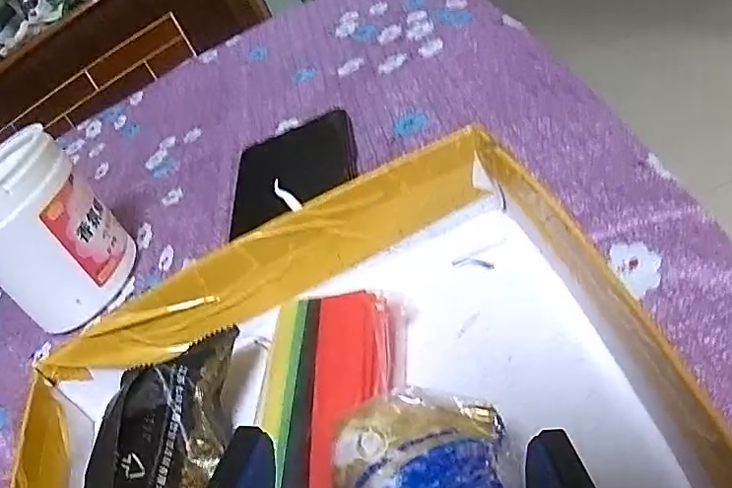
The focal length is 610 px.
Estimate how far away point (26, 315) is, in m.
0.376
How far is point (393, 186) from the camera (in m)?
0.241
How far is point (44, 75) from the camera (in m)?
1.006
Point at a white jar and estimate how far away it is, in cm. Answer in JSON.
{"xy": [24, 214], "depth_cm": 28.6}
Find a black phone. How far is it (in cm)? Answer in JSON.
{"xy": [303, 160], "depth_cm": 35.0}
